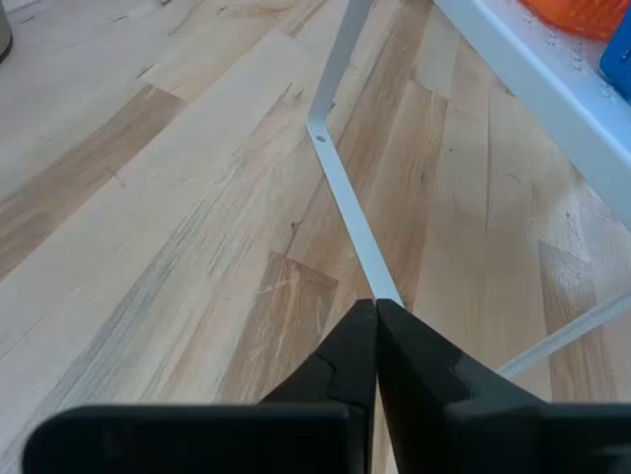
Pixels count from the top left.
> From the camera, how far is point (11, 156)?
Somewhere near 22.0 centimetres.
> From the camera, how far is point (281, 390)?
Somewhere near 6.3 centimetres.
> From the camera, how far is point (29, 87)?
Somewhere near 25.2 centimetres.
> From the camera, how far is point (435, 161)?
Somewhere near 33.7 centimetres.
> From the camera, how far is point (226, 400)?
Somewhere near 17.7 centimetres.
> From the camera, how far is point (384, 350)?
Somewhere near 8.7 centimetres.
